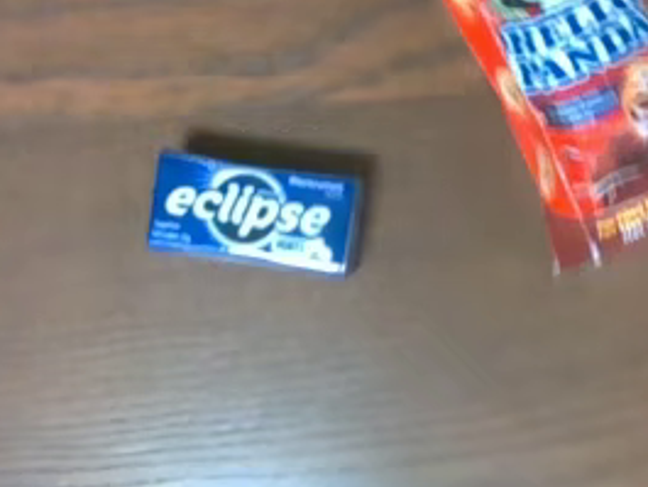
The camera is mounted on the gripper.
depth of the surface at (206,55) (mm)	341
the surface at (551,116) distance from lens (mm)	273
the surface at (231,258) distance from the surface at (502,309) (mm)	108
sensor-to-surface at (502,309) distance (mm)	316
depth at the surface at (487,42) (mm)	284
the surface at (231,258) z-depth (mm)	315
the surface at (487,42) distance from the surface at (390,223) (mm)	83
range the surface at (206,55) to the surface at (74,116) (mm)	59
